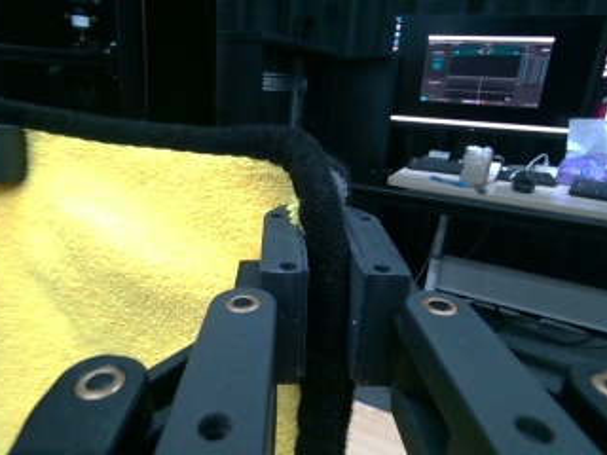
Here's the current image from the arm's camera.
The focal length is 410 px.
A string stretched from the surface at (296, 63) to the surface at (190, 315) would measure 76.7 inches.
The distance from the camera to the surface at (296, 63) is 75.2 inches.
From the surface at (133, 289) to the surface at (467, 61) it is 59.6 inches.
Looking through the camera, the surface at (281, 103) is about 76.1 inches away.
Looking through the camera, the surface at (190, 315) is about 5.0 inches away.
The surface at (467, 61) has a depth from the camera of 55.2 inches.
